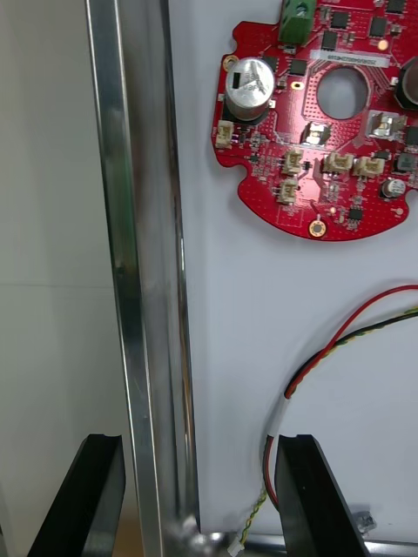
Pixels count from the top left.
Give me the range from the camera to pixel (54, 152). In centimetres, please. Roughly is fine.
I'd estimate 15 centimetres.
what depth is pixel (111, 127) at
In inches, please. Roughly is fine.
It's about 5 inches away.
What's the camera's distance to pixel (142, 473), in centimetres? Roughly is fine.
Somewhere near 16 centimetres.
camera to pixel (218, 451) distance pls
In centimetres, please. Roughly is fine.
19 centimetres or so.
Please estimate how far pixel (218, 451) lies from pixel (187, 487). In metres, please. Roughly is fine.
Roughly 0.03 metres in a straight line.
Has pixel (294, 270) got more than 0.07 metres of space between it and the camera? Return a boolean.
True
